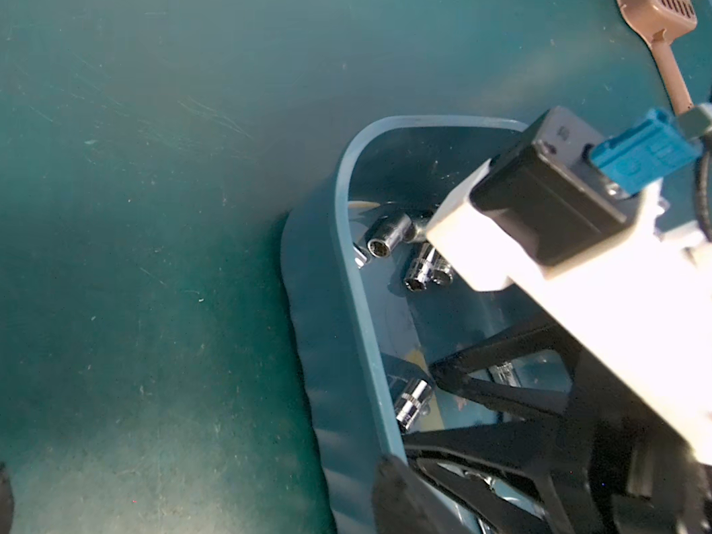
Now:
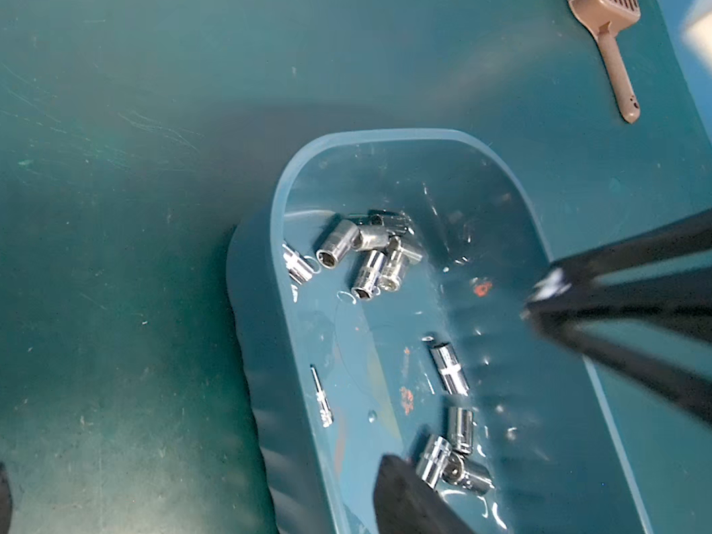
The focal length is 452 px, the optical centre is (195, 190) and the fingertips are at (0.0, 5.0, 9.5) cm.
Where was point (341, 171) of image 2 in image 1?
[394, 161]
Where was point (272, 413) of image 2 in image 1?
[330, 391]
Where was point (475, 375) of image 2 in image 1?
[530, 374]
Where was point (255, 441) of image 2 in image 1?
[309, 423]
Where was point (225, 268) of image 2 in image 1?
[279, 251]
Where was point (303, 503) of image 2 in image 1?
[363, 481]
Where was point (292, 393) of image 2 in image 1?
[354, 368]
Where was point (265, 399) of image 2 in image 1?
[321, 378]
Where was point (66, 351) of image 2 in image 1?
[127, 322]
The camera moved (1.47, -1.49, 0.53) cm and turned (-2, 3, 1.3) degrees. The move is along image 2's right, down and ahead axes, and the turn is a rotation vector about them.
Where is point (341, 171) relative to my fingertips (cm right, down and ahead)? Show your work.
Match in image 1: (394, 161)
Lens distortion: small
With the camera's turn undone = (394, 161) rotated by (2, -3, -1.3) degrees = (366, 142)
Disparity in y = 142 − 171 = -29 px
Pixels from centre = 142 − 190 = -48 px
Depth = (focal length × move down − pixels from centre × move ahead) ÷ disparity = (452 × (-1.49) − (-48) × 0.53) ÷ (-29) = (-673.48 − (-25.44)) ÷ (-29) = -648.04 ÷ (-29) = 22.3 cm
Right of the camera = (x − centre x) × depth ÷ focal length = (341 − 195) × 22.3 ÷ 452 = 7.2 cm
Down from the camera = (y − centre y) × depth ÷ focal length = (171 − 190) × 22.3 ÷ 452 = -0.9 cm
From the fingertips = (right, down, depth) − fingertips = (7.2, -0.9, 22.3) − (0.0, 5.0, 9.5) = (7.2, -5.9, 12.8) cm
Is that point where the fingertips would close? no
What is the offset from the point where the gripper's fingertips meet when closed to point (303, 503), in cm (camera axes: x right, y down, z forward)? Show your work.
Match in image 1: (363, 481)
Lens distortion: small
With the camera's turn undone = (363, 481) rotated by (2, -3, -1.3) degrees = (339, 451)
Disparity in y = 451 − 503 = -52 px
Pixels from centre = 451 − 190 = 261 px
Depth = (focal length × move down − pixels from centre × move ahead) ÷ disparity = (452 × (-1.49) − 261 × 0.53) ÷ (-52) = (-673.48 − 138.33) ÷ (-52) = -811.81 ÷ (-52) = 15.6 cm
Right of the camera ≈ 3.8 cm
Down from the camera ≈ 10.1 cm
From the fingertips = (right, down, depth) − fingertips = (3.8, 10.1, 15.6) − (0.0, 5.0, 9.5) = (3.8, 5.1, 6.1) cm
Is that point where the fingertips would close? no
